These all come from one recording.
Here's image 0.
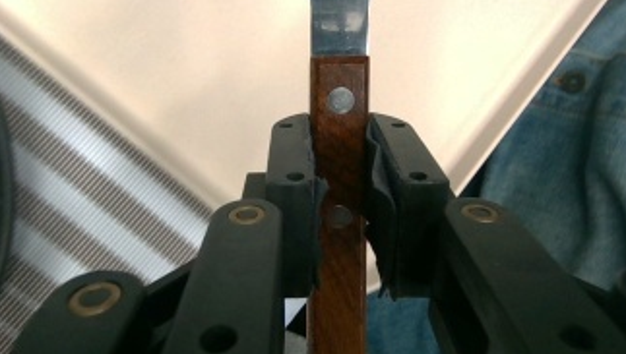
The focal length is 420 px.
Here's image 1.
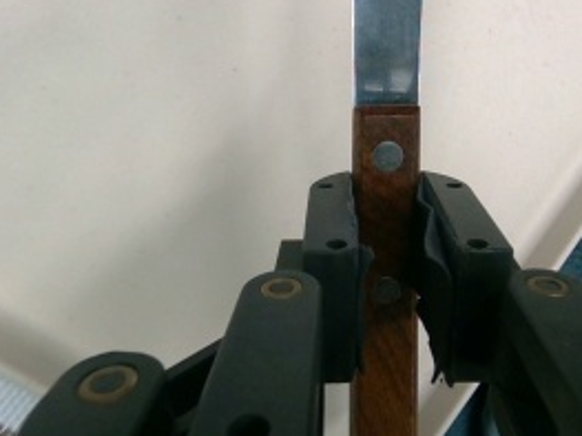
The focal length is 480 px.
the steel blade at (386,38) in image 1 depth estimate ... 0.097 m
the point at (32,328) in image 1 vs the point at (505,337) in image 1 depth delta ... 0.057 m
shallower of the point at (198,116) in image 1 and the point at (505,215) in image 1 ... the point at (198,116) in image 1
